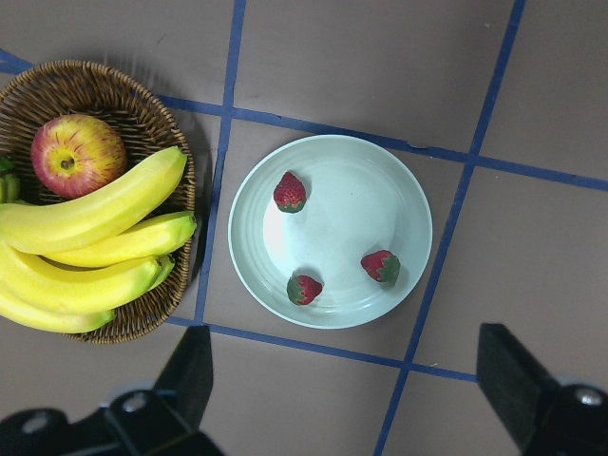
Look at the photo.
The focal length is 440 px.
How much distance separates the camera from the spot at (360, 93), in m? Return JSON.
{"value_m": 0.410}
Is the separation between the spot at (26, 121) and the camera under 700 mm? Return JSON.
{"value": true}
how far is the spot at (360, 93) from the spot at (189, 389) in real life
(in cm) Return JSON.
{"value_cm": 34.5}
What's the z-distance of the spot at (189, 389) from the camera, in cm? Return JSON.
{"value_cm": 11.9}
